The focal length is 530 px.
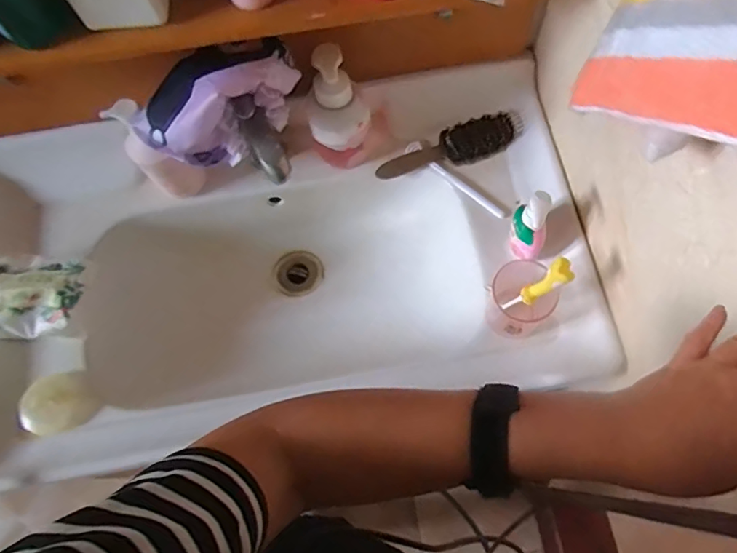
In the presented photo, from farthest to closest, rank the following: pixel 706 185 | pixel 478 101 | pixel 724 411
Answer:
pixel 478 101, pixel 706 185, pixel 724 411

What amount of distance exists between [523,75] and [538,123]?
0.236ft

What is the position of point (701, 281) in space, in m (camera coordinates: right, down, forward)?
(0.303, 0.004, 0.460)

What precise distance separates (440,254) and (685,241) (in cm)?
34.8

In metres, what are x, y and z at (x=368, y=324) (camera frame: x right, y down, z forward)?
(0.001, 0.072, 0.792)

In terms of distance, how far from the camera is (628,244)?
0.567 metres

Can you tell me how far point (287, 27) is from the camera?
0.535 metres

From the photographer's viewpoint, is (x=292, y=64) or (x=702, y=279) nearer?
(x=702, y=279)

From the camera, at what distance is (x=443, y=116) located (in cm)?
76.9

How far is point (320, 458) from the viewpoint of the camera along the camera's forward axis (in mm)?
323

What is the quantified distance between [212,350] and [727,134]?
739 mm

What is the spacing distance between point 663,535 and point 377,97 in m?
1.100

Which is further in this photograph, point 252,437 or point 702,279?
point 702,279

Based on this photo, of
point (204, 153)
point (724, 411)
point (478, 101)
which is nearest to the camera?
point (724, 411)

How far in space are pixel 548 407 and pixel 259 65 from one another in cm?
45.0

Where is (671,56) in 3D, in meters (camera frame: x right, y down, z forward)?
(0.183, -0.133, 0.307)

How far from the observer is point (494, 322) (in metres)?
0.675

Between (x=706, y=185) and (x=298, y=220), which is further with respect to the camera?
(x=298, y=220)

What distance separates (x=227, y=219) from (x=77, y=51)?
332mm

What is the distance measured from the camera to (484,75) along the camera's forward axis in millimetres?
749

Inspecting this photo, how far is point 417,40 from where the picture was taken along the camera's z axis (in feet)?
2.282

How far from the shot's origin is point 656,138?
0.375 meters

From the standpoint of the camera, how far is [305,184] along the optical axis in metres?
0.792
